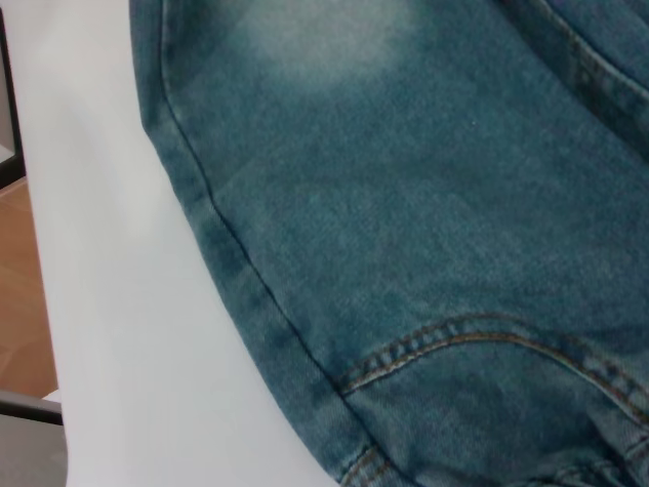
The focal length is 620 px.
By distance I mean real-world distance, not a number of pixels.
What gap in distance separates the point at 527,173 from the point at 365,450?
127 mm

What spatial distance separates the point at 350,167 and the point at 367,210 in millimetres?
23

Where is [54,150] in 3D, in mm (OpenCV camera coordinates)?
(-149, -52, 349)

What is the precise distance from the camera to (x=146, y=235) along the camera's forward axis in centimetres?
30.9

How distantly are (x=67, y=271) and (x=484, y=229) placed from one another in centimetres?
20.6

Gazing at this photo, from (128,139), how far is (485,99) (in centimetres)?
18.6

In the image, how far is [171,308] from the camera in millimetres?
290

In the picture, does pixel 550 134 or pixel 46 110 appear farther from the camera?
pixel 46 110

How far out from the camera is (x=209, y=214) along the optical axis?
0.979 ft

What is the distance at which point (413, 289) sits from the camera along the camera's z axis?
251mm

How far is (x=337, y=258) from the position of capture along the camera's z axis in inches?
10.54

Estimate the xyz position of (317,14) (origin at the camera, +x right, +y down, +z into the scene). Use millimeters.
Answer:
(-4, -114, 312)

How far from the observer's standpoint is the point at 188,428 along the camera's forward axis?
266mm

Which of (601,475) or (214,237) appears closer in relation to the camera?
(601,475)

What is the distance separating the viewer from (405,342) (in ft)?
0.809

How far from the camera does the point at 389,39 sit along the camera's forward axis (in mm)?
294

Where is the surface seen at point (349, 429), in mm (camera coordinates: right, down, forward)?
(10, 72, 242)

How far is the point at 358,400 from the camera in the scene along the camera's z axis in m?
0.244

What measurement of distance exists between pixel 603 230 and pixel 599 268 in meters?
0.015

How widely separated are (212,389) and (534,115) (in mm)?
178

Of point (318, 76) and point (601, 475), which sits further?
point (318, 76)
